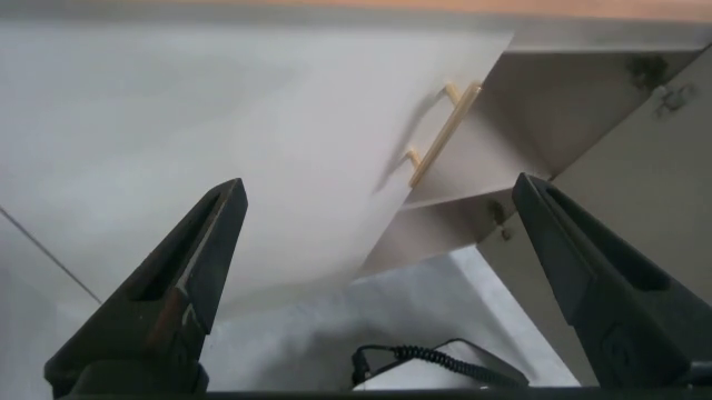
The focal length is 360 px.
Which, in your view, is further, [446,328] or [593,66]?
[446,328]

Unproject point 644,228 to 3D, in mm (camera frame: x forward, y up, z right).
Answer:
(568, -39, 460)

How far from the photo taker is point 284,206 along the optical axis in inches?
14.72

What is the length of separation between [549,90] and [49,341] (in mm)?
807

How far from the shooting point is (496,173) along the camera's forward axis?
0.67 metres

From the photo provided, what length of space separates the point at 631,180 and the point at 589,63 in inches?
7.94

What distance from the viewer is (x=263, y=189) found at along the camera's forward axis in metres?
0.34

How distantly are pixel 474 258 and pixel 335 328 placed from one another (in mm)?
467

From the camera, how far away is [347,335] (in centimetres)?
85.3

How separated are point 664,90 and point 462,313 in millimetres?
666

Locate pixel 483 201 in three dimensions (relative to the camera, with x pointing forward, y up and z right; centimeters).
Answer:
(86.7, 0.5, 30.7)

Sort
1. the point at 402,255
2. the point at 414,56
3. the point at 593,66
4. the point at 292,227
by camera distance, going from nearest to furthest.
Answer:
1. the point at 414,56
2. the point at 292,227
3. the point at 593,66
4. the point at 402,255

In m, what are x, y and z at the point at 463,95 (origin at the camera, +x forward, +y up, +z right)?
(0.312, 0.094, 0.093)

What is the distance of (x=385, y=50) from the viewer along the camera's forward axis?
0.804 ft

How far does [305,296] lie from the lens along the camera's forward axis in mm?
739

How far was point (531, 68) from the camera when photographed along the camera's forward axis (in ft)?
2.25

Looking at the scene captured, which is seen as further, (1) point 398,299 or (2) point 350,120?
(1) point 398,299

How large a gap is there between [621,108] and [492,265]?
0.45 m

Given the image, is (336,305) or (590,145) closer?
(590,145)

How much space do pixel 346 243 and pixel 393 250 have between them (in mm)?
307

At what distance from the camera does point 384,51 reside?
0.806 ft

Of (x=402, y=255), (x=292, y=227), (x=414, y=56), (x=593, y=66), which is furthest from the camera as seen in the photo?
(x=402, y=255)

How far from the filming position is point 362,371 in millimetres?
639
